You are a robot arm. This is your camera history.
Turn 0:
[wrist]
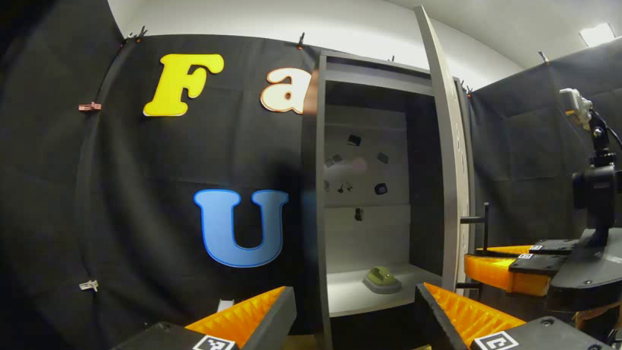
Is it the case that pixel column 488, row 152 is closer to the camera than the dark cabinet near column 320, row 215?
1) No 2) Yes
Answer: 1
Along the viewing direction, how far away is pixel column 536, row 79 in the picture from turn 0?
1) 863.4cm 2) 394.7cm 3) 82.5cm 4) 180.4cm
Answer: 3
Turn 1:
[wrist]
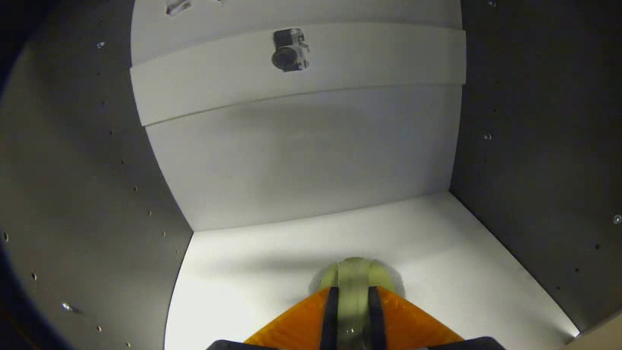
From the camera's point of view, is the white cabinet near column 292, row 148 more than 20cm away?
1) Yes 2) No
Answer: 1
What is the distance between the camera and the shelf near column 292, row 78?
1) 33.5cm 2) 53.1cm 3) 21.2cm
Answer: 3
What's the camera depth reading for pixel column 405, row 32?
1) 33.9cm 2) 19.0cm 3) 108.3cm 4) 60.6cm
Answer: 2
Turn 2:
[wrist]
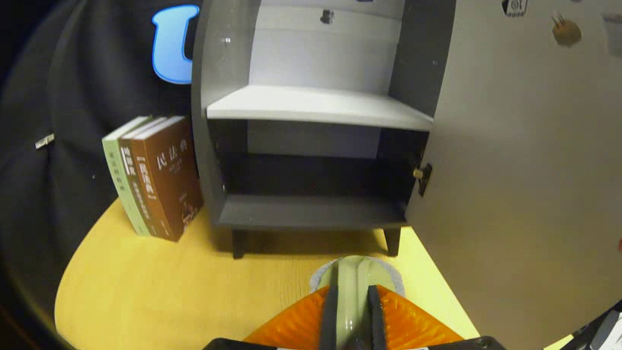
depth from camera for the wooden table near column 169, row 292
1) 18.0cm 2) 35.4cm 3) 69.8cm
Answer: 2
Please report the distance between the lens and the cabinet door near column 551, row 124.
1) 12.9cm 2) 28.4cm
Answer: 1
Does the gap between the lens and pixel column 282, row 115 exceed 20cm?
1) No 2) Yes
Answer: 2
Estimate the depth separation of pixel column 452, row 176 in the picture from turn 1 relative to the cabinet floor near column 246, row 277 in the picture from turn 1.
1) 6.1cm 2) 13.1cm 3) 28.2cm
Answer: 1
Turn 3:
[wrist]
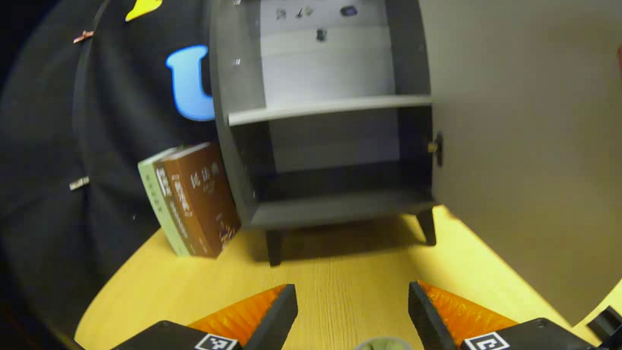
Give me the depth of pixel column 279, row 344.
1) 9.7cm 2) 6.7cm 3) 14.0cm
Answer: 1
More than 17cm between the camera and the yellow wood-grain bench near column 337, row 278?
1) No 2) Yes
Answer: 2
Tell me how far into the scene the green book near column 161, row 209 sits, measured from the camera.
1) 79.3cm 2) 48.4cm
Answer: 2
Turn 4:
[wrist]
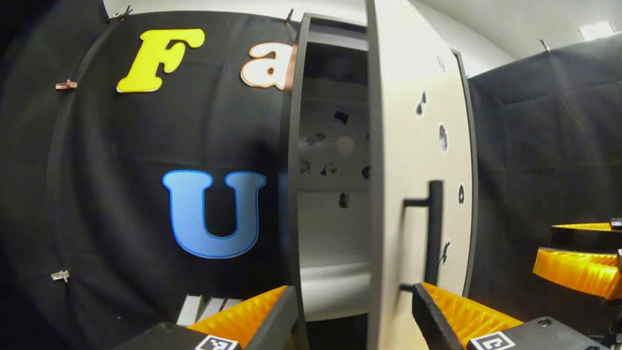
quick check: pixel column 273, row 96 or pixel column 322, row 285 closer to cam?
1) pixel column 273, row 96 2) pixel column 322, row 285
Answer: 2
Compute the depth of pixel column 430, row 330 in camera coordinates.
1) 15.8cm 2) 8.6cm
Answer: 2
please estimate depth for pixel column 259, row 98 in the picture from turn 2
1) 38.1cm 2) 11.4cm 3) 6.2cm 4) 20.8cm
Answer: 1
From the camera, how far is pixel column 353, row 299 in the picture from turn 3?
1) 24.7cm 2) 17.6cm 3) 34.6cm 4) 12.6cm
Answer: 3
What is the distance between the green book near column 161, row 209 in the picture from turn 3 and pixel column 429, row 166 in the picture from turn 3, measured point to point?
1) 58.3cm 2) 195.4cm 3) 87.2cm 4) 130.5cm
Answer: 1
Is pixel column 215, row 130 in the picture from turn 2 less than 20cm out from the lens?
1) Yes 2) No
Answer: 2
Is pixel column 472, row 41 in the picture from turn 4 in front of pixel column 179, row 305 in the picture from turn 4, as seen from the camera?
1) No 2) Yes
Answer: 1
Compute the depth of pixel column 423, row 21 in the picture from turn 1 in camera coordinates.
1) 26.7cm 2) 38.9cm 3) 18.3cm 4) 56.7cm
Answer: 3
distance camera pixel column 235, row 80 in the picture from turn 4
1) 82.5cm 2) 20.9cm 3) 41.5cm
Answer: 1
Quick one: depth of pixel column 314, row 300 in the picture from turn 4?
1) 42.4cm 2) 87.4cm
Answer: 1
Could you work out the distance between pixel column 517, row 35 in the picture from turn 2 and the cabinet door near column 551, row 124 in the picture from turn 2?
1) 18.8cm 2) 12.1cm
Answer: 2
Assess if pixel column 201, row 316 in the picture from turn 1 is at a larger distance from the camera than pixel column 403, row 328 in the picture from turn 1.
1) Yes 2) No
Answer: 1
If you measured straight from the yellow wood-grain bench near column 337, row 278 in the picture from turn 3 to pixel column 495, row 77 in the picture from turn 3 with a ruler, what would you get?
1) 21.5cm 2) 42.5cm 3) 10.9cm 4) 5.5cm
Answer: 2
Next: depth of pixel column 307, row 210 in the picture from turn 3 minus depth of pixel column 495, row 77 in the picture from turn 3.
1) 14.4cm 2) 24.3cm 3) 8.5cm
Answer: 2
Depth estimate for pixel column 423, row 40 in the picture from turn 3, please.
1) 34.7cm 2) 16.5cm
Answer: 1
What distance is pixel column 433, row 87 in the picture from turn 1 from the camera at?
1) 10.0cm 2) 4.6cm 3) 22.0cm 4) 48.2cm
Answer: 3
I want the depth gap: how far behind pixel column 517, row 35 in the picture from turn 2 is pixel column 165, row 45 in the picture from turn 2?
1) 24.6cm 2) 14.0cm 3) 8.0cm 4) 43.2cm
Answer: 4
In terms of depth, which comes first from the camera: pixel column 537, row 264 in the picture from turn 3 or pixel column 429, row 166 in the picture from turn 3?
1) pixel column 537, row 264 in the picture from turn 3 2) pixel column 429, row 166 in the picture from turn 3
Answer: 1
